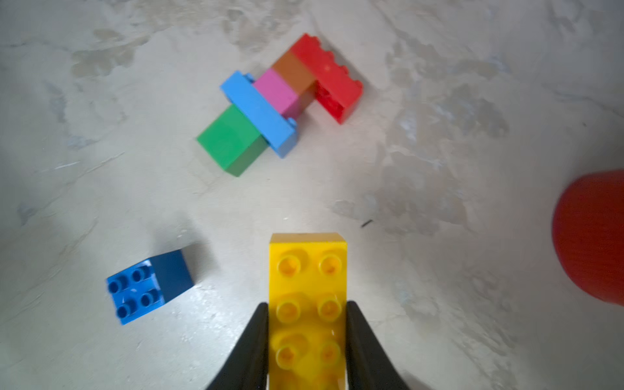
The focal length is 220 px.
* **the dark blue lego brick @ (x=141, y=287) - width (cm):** 3
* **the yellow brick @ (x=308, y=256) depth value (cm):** 9
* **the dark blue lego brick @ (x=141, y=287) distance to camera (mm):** 150
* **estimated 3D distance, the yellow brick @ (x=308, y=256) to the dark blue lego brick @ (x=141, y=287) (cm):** 13
